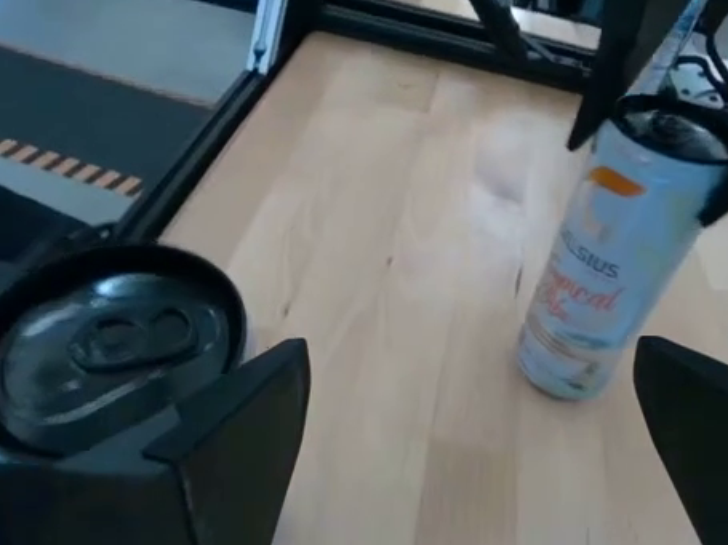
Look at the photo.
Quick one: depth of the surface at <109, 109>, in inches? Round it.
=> 67 inches
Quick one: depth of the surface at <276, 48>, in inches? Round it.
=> 19 inches
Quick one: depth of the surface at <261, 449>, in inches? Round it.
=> 3 inches
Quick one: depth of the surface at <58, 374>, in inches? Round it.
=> 4 inches
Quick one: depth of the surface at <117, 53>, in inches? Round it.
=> 75 inches
